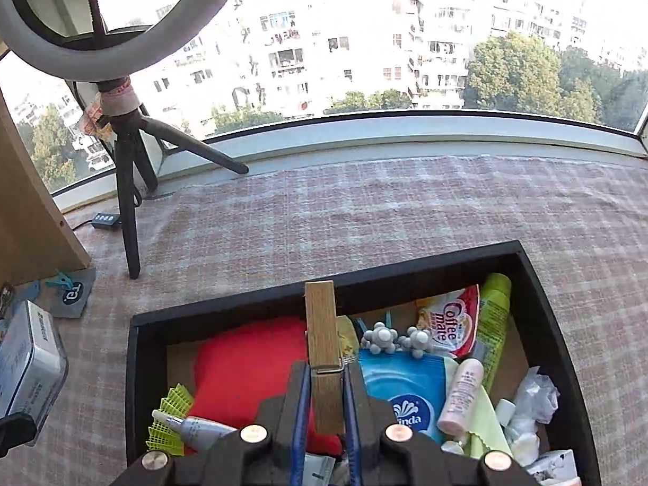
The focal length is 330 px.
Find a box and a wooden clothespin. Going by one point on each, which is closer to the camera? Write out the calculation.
Box: pixel (161, 335), depth: about 26.7 cm
Wooden clothespin: pixel (323, 343), depth: about 12.0 cm
Comparison: 12.0 < 26.7
Answer: wooden clothespin
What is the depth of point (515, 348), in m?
0.246
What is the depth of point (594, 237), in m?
0.292
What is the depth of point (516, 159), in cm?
36.3
